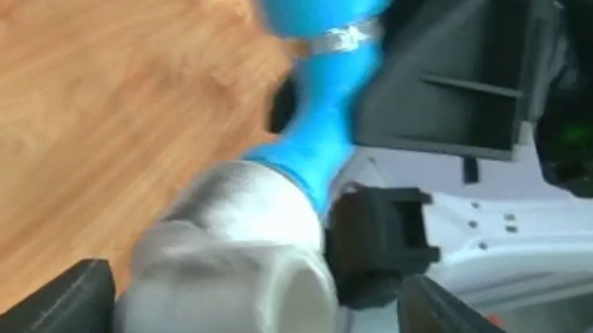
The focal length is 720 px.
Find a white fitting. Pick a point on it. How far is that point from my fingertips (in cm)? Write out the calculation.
Where the fingertips would meet: at (254, 283), depth ≈ 14.9 cm
White fitting: at (227, 304), depth ≈ 13.6 cm
Forward = object depth − fingertip depth = 13.6 − 14.9 = -1.3 cm
Right of the fingertips ≈ -0.5 cm
Down from the fingertips ≈ 0.2 cm
Total distance = √(forward² + right² + down²) = √((-1.3)² + (-0.5)² + 0.2²) = 1.4 cm
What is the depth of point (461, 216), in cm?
54.8
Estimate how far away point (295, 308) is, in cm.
13.8
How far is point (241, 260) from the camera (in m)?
0.141
